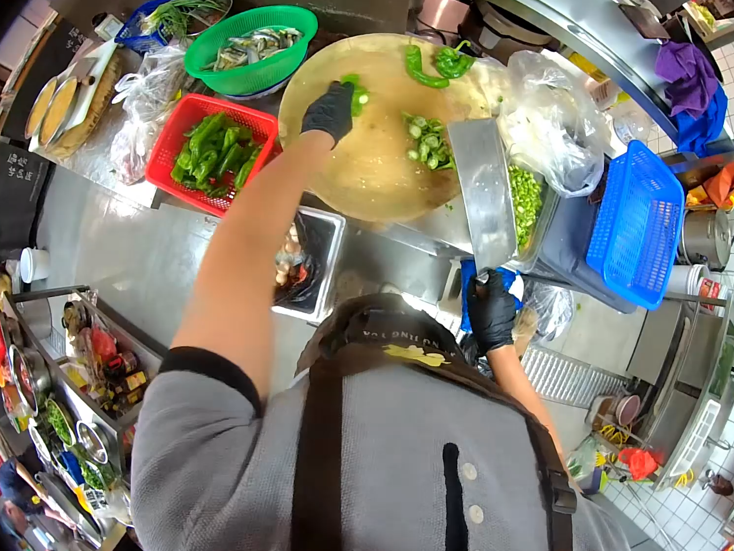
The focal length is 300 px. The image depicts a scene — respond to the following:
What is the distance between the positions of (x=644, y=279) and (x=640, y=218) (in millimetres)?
191

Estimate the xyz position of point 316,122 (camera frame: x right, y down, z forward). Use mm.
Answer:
(-82, -234, 418)

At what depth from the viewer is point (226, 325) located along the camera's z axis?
0.235 meters

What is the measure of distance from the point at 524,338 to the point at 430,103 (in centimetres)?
122.1

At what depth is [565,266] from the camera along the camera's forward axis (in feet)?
2.196

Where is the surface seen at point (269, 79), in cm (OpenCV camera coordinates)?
(-23.0, -44.0, 55.4)

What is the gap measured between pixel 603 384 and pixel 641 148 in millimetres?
2057

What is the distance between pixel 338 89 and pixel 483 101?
0.335 metres

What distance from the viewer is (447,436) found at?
18.2 centimetres

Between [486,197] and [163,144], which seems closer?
[486,197]

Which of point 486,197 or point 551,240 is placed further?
point 551,240

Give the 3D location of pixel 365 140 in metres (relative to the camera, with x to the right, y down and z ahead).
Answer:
(-0.007, -0.262, 0.548)

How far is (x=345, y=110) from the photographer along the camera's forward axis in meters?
0.429

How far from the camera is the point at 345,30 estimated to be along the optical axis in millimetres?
604

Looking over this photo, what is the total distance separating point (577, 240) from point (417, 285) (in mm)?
904

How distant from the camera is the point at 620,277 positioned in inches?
25.93

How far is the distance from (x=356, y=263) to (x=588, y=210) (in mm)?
1038

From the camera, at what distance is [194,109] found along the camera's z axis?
0.570 m

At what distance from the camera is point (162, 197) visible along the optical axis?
0.632m

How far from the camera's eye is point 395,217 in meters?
0.584
